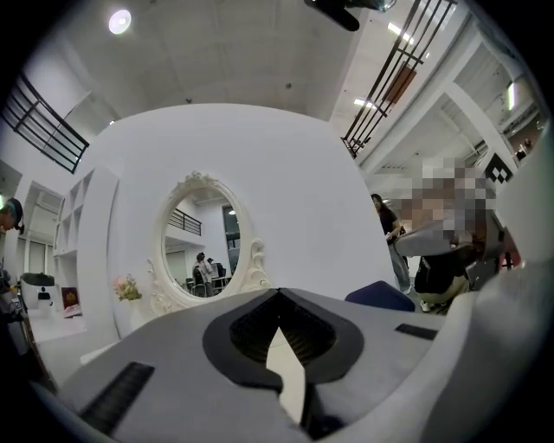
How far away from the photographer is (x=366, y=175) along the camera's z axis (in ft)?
10.679

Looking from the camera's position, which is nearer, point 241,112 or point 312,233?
point 312,233

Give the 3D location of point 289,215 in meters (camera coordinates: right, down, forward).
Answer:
(0.064, -0.034, 0.682)

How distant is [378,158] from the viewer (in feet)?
8.695

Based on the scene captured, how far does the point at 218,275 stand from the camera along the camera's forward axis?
0.575 m

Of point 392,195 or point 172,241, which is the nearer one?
point 172,241

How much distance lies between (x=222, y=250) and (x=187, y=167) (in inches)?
24.35

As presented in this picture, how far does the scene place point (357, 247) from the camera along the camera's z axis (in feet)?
2.136

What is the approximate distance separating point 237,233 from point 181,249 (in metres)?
0.334

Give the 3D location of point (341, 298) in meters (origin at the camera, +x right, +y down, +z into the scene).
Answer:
(0.322, 0.386, 0.564)

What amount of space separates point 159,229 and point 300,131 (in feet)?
3.829

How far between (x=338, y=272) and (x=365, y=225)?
0.335 meters

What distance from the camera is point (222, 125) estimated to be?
2.881 feet

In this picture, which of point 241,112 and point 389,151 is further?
point 389,151

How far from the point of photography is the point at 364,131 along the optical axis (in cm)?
329.1

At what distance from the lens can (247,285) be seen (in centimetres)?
53.7

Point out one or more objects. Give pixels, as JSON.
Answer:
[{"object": "mirror", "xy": [201, 234]}]

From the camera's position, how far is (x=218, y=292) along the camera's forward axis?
0.533 m
